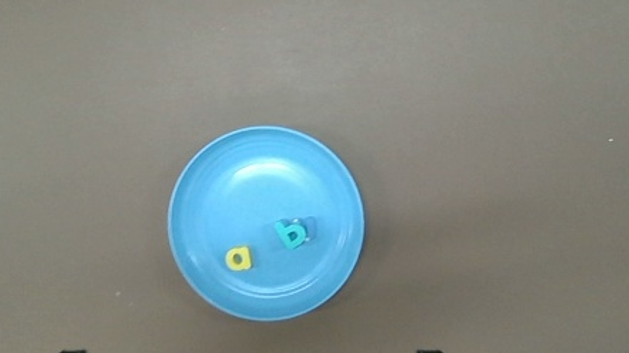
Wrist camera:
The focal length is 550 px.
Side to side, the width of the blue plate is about 19.8 centimeters.
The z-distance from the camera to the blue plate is 56.9 centimeters.
